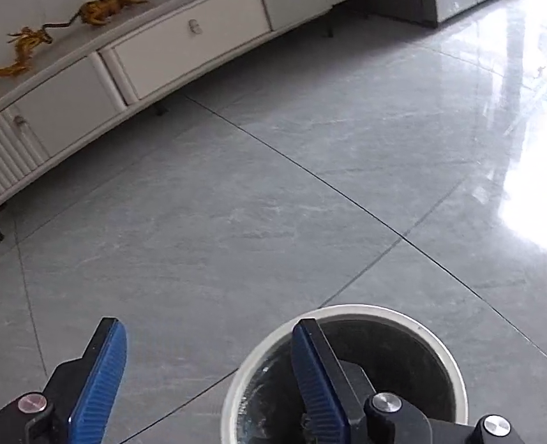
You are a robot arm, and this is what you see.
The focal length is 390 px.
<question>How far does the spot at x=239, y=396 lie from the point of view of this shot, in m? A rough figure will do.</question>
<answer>About 0.38 m.</answer>
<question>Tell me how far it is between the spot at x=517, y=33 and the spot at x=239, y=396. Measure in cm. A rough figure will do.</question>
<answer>About 177 cm.</answer>
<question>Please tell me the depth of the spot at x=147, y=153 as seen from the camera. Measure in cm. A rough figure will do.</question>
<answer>About 120 cm.</answer>
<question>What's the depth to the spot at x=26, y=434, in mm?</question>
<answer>About 58 mm.</answer>
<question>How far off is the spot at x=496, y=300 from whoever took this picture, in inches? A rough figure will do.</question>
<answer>About 26 in.</answer>
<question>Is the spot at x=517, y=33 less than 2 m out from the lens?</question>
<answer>Yes.</answer>
